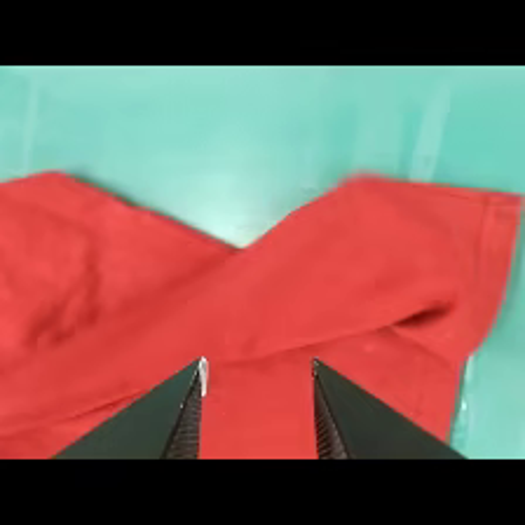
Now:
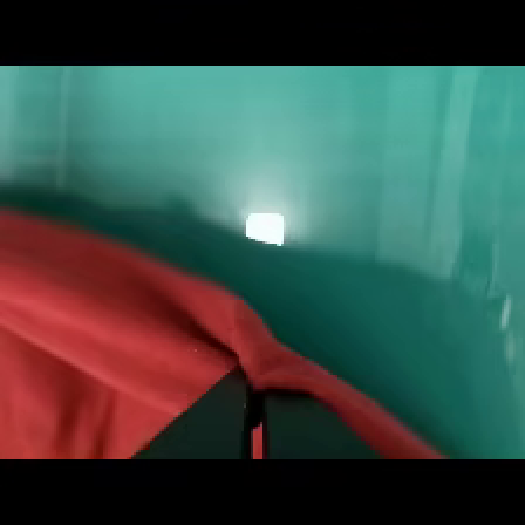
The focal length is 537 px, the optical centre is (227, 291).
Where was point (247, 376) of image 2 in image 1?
on the gripper
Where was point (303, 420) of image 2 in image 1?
on the gripper
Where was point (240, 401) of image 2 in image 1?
on the gripper
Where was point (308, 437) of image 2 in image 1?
on the gripper
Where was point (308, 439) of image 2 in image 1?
on the gripper
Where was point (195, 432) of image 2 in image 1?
on the gripper
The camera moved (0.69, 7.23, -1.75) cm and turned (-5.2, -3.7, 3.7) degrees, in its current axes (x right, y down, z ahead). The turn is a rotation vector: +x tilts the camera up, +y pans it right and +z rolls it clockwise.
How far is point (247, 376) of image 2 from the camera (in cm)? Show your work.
Match in image 1: it moves with the camera, so can't triangulate
Estimated depth ≈ 15.1 cm
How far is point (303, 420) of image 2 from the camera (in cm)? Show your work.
Match in image 1: it moves with the camera, so can't triangulate
Estimated depth ≈ 12.0 cm
